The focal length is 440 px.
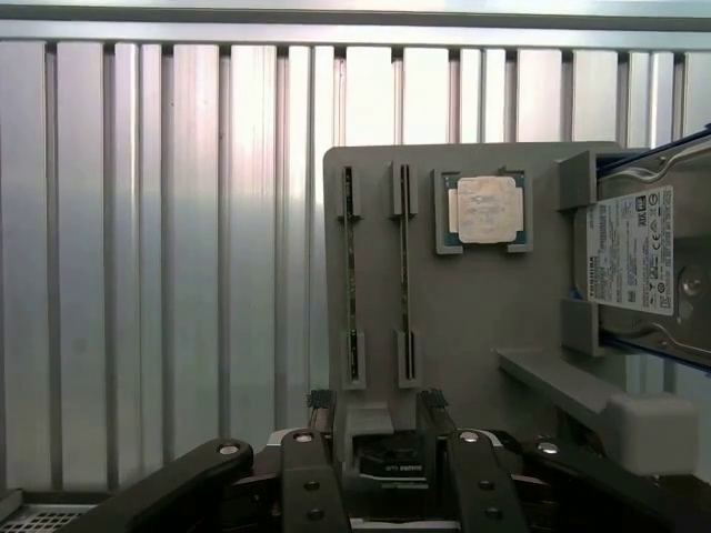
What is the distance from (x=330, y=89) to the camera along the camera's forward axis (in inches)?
11.99

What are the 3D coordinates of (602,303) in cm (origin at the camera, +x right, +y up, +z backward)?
(14.9, -1.9, -26.1)

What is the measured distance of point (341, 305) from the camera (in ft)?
0.971

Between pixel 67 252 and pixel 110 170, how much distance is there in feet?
0.214

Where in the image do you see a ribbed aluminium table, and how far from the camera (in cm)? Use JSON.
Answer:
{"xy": [167, 278], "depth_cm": 30.5}

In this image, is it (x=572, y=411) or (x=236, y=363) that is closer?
(x=572, y=411)

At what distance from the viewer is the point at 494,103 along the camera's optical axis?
0.305 metres

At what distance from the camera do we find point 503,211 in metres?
0.285

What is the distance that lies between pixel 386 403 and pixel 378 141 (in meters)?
0.180

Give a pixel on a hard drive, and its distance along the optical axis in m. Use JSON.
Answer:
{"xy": [639, 255], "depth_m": 0.226}

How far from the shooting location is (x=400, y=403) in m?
0.297

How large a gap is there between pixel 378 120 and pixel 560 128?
128mm

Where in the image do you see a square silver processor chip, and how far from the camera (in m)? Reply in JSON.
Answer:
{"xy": [487, 209], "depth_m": 0.284}

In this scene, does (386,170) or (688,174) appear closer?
(688,174)

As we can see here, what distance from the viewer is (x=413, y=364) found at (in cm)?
28.2

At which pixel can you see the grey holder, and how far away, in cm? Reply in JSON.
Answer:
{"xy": [478, 333], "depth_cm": 29.9}

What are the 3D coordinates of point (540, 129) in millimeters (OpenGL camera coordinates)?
(131, 100, -305)

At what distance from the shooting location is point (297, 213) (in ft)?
1.003

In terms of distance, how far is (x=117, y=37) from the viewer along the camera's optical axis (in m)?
0.302

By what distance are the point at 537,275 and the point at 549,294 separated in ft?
0.051
